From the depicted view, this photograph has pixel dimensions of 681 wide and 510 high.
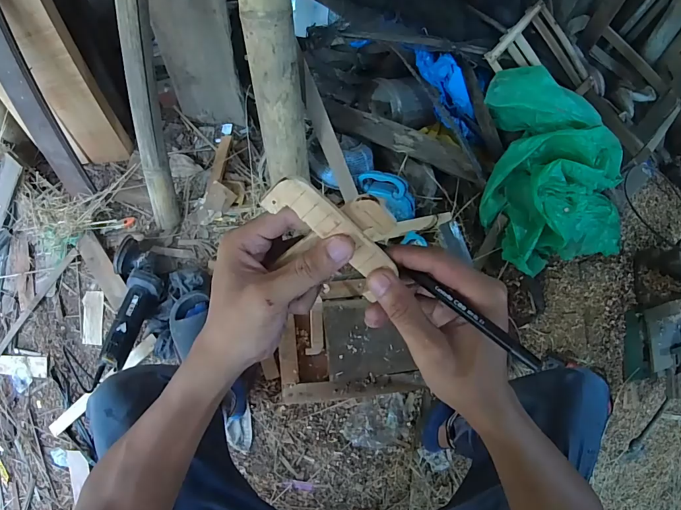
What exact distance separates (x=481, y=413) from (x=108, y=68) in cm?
105.4

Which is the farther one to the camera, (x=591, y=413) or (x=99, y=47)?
(x=99, y=47)

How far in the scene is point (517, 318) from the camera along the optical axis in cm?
80.9

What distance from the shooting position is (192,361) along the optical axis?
0.251 metres

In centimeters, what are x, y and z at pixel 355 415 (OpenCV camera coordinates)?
(3.6, 32.8, 78.5)

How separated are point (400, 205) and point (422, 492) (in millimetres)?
602

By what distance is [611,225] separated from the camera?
72.1cm

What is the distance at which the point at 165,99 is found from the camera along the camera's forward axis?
3.017ft

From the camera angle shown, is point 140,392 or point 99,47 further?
point 99,47

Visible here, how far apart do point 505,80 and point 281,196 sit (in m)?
0.714

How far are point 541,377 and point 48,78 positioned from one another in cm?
99.9

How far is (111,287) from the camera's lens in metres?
0.794

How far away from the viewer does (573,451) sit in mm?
309

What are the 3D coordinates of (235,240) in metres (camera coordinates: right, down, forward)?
(-0.067, -0.009, 0.252)

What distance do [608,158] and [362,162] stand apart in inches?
20.80

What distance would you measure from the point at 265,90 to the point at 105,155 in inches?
20.86

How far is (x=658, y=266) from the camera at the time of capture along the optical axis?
734mm

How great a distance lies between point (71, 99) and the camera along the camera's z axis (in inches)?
27.44

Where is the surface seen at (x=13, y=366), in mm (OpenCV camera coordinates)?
(-810, 292, 748)

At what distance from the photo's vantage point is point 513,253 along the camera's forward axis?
0.732 metres
